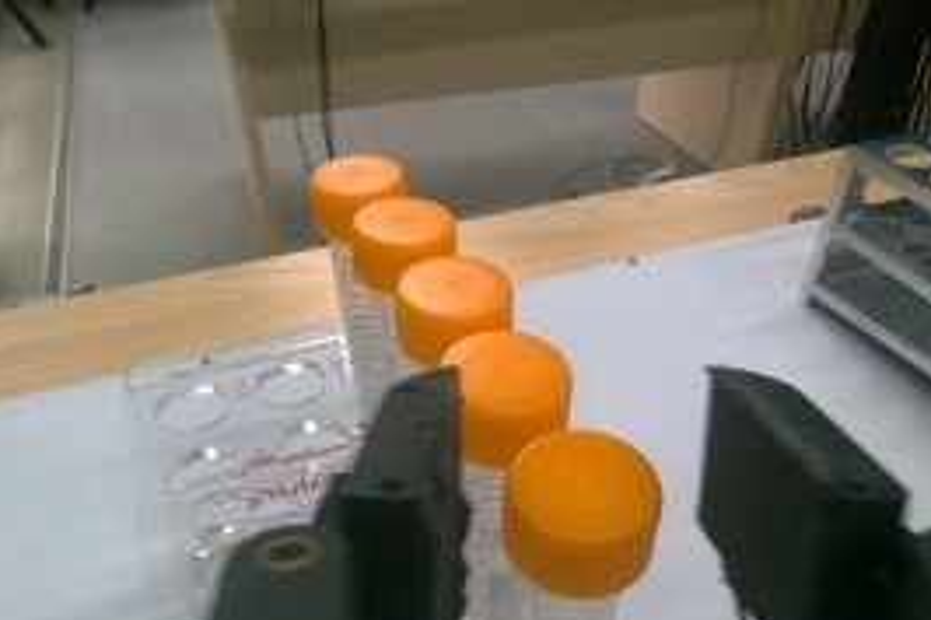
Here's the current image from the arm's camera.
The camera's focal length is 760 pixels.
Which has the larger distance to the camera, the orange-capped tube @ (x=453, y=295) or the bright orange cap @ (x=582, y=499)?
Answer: the orange-capped tube
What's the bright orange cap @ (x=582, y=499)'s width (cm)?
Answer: 1.8 cm
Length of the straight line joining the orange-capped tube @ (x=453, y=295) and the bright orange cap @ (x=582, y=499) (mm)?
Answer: 54 mm
